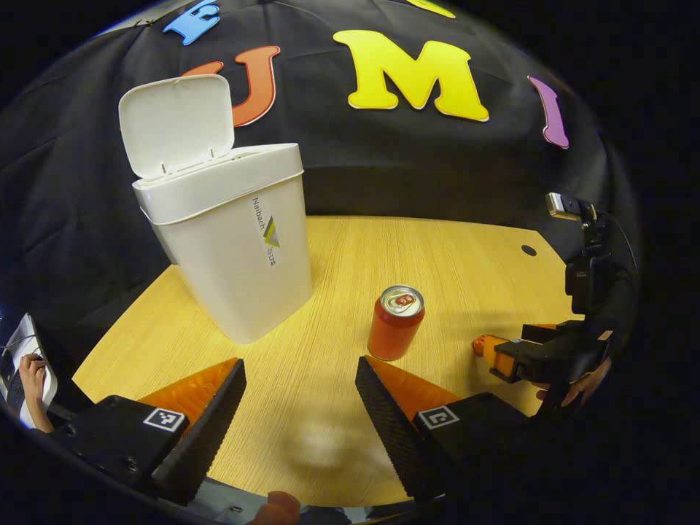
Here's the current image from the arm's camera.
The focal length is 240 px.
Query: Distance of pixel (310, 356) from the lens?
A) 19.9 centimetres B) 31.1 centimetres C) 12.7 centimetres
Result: B
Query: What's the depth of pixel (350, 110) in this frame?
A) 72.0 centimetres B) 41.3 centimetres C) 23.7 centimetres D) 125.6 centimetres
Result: B
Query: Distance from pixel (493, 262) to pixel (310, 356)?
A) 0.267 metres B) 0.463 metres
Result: B
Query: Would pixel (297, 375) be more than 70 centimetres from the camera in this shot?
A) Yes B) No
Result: B
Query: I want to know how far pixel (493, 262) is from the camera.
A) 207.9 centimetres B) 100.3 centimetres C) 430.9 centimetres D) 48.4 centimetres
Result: D
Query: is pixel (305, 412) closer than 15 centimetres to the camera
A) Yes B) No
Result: B
